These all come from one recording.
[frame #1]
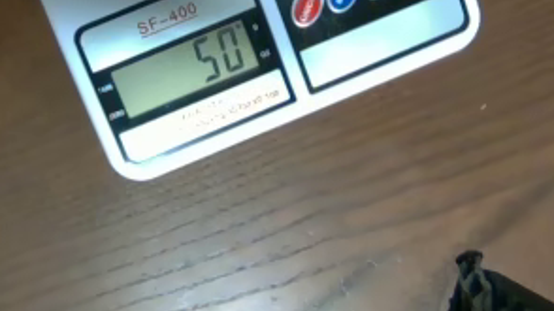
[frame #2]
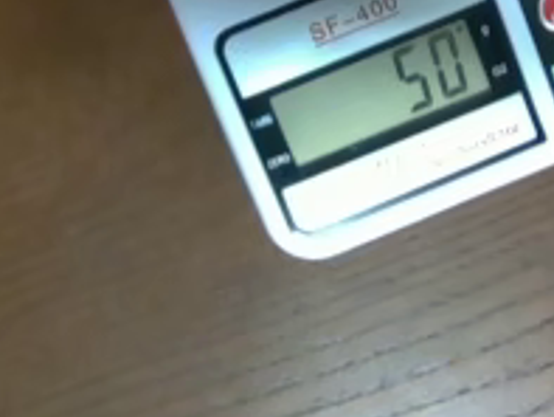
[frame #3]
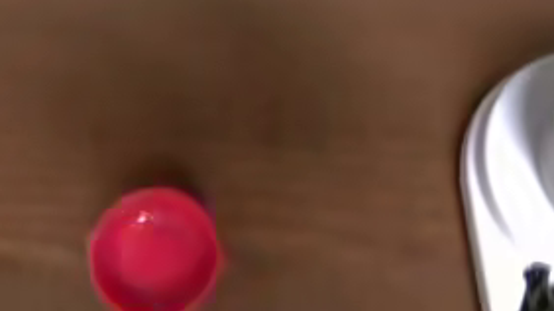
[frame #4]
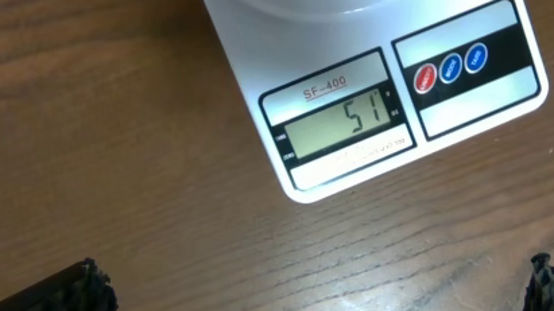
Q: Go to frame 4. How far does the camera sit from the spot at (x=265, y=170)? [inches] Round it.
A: 10 inches
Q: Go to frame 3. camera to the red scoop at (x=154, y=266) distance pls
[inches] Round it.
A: 13 inches
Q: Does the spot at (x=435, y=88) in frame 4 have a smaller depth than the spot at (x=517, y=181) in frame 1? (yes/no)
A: yes
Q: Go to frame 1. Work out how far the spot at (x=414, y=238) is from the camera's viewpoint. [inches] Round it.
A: 10 inches
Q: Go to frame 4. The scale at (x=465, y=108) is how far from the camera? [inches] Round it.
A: 9 inches
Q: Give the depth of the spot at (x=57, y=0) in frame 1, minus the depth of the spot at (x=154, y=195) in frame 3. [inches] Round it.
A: -5 inches
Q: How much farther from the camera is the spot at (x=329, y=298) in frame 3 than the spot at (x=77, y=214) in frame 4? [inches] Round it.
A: 4 inches
